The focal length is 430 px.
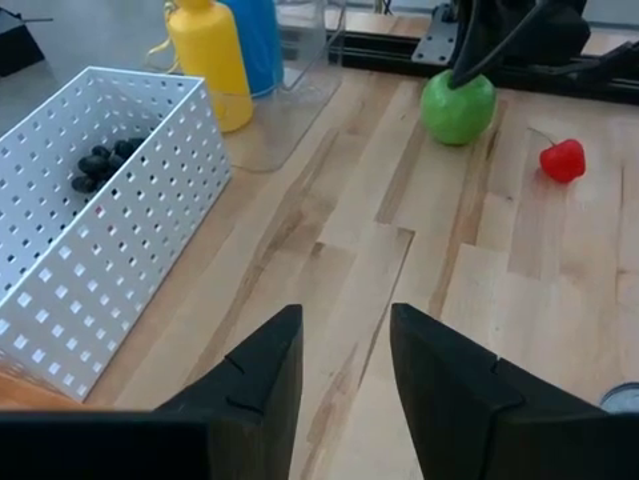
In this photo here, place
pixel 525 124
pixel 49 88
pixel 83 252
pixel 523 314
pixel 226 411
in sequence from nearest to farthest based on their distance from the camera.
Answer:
pixel 226 411 → pixel 83 252 → pixel 523 314 → pixel 525 124 → pixel 49 88

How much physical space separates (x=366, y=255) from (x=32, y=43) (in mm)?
3172

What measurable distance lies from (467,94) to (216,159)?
0.899 feet

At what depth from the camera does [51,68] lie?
2606 millimetres

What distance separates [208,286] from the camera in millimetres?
402

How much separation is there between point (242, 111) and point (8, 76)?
2873 mm

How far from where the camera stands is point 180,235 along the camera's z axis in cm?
42.1

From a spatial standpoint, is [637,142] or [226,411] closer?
[226,411]

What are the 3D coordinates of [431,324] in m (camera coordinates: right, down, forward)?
(0.024, 0.018, 0.093)

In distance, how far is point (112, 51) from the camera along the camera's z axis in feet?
8.799

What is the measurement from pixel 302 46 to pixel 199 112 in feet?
0.634

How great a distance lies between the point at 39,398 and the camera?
336mm

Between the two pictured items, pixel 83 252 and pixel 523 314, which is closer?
pixel 83 252

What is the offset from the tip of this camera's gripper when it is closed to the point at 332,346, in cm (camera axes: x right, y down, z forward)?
(0.2, 6.7, 24.5)

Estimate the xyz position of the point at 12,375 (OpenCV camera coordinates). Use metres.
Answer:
(-0.224, 0.099, 0.306)

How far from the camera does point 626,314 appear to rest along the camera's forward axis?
0.353 meters

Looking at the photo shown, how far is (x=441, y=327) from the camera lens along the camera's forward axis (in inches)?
3.57

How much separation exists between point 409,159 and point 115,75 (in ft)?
1.072

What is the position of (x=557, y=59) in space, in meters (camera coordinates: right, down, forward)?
(0.199, -0.151, 0.364)

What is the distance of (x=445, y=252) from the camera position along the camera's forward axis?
0.407 m

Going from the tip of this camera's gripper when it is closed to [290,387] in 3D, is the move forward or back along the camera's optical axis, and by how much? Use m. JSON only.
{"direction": "back", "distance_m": 0.031}

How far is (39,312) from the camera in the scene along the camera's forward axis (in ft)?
0.916

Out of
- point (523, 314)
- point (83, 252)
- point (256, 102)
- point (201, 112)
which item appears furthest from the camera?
point (256, 102)

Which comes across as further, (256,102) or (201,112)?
(256,102)

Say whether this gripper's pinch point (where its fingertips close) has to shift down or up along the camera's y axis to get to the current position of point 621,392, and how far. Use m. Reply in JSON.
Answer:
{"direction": "down", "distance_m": 0.081}

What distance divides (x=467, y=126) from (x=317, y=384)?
0.317 metres

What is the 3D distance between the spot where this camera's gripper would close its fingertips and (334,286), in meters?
0.284
